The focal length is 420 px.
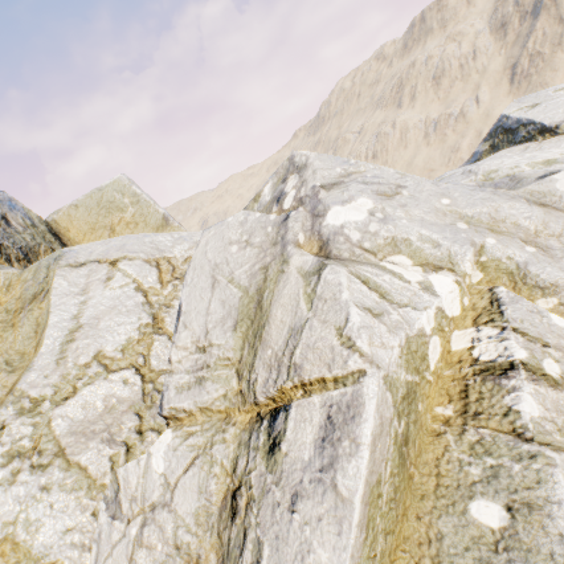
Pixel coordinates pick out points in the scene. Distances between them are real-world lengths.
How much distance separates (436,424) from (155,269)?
263 inches

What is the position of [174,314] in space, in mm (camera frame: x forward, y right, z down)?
(8593, -2141, 623)

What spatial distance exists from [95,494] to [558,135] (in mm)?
16444

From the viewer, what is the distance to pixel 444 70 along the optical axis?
7520 centimetres

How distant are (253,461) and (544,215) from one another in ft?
15.0

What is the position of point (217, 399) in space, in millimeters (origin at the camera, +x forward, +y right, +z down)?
(5786, -848, 1550)

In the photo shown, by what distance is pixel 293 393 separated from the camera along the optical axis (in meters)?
4.68

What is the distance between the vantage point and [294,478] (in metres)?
4.12

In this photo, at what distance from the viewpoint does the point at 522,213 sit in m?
5.20

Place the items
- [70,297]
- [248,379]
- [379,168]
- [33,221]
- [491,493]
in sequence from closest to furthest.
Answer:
[491,493], [248,379], [379,168], [70,297], [33,221]

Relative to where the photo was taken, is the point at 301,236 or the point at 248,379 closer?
the point at 248,379

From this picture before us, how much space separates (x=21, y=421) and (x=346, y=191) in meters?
6.32

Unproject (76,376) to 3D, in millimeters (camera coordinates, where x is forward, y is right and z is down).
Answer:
(7602, -3570, 1624)

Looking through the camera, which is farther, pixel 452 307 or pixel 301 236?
pixel 301 236

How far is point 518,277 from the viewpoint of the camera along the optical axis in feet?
15.4

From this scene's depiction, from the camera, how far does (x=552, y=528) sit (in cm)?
318

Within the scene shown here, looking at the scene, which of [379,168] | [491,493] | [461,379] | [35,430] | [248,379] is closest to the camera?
[491,493]

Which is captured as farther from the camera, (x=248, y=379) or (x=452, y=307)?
(x=248, y=379)

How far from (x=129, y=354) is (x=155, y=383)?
0.74 metres

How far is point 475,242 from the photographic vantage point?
5.02 meters

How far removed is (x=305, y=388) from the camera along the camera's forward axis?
14.8 feet

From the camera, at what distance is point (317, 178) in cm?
643

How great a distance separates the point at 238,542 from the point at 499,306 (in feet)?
12.2
